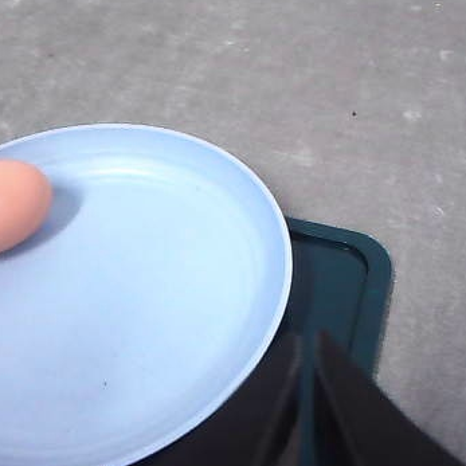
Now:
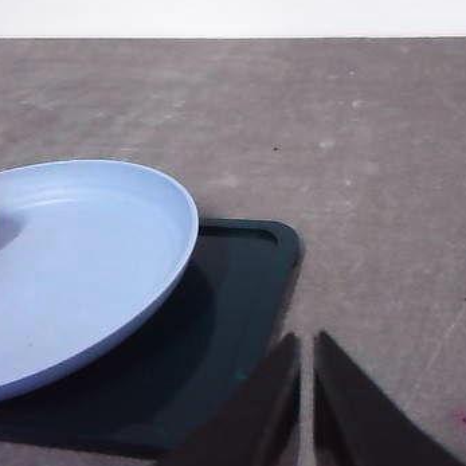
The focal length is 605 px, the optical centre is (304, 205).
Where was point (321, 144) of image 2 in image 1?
[406, 114]
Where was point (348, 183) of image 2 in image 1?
[439, 179]
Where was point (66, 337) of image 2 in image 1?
[144, 376]
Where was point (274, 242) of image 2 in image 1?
[364, 264]
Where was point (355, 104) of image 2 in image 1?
[443, 55]
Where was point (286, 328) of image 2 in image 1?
[380, 386]
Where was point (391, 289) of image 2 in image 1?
out of view
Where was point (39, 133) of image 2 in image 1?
[80, 48]
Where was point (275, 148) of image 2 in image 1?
[354, 113]
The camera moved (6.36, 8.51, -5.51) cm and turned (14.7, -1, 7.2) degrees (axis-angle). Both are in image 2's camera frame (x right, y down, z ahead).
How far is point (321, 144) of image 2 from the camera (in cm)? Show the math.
Match in image 1: (406, 114)
Lens distortion: small
Corrected for the turn = (406, 114) rotated by (-14.7, 1, -7.2) degrees = (414, 257)
Disparity in y = 257 − 144 = 113 px
Pixels from centre = 257 − 205 = 52 px
Depth = (focal length × move down − pixels from centre × move ahead) / disparity = (605 × 8.51 − 52 × (-5.51)) / 113 = (5148.55 − (-286.52)) / 113 = 5435.07 / 113 = 48.1 cm
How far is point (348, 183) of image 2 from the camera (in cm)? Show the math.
Match in image 1: (439, 179)
Lens distortion: small
Corrected for the turn = (439, 179) rotated by (-14.7, 1, -7.2) degrees = (458, 318)
Disparity in y = 318 − 183 = 135 px
Pixels from centre = 318 − 205 = 113 px
Depth = (focal length × move down − pixels from centre × move ahead) / disparity = (605 × 8.51 − 113 × (-5.51)) / 135 = (5148.55 − (-622.63)) / 135 = 5771.18 / 135 = 42.7 cm
